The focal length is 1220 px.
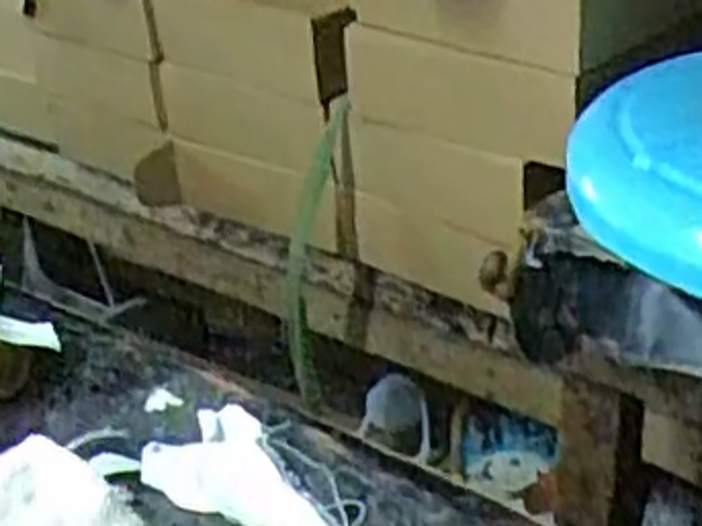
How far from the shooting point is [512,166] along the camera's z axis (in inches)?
34.31

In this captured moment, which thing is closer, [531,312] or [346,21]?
[531,312]

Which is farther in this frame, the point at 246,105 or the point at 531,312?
the point at 246,105

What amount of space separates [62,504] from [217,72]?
857 mm

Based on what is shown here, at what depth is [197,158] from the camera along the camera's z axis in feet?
3.792

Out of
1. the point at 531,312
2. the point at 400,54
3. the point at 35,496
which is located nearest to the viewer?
the point at 35,496

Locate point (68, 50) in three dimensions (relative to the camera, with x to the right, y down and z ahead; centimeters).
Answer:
(-29.1, -22.0, 127.0)

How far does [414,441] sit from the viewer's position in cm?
118.9

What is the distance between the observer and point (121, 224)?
133.0 centimetres

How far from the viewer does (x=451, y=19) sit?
2.754 ft

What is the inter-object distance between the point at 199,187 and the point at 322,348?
197mm

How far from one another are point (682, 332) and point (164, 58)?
63.3 cm

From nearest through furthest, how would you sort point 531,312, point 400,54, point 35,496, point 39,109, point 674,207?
1. point 35,496
2. point 674,207
3. point 531,312
4. point 400,54
5. point 39,109

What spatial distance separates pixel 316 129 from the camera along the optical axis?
1.033 m

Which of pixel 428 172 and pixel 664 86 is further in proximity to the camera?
pixel 428 172

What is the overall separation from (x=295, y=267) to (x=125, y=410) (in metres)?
0.696

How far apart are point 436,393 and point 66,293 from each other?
86.7 centimetres

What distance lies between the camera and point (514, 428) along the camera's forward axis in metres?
1.120

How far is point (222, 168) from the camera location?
1.148m

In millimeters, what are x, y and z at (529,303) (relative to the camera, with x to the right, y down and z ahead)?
(105, 24, 713)

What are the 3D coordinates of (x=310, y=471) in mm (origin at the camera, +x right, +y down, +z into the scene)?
(-12, 63, 371)

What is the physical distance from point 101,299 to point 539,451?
3.050ft

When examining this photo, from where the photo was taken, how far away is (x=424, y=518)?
1.154ft
